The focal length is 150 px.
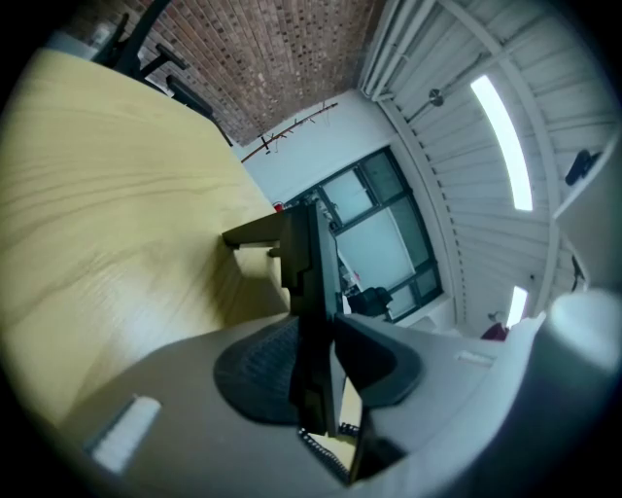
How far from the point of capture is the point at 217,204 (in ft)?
0.534

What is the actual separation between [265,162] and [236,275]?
237.0cm

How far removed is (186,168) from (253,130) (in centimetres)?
223.5

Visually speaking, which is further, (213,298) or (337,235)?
(337,235)

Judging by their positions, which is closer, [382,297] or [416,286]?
[382,297]

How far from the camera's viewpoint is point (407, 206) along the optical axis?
2353mm

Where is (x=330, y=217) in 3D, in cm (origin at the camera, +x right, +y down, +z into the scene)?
(31.9, -47.2, 240.1)

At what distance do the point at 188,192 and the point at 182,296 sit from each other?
106 millimetres

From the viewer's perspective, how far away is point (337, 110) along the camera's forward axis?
177.6 cm

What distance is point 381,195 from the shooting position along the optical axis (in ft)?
7.636

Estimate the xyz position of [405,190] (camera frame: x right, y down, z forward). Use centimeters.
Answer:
(167.4, -99.2, 227.0)

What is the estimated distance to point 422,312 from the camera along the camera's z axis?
259.1 cm

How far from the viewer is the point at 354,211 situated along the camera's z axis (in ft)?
7.859

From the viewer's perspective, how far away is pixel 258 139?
6.275 ft

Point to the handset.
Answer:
(306, 292)

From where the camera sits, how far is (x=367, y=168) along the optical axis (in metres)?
2.228

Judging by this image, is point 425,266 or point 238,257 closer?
point 238,257

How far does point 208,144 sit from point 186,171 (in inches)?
5.09
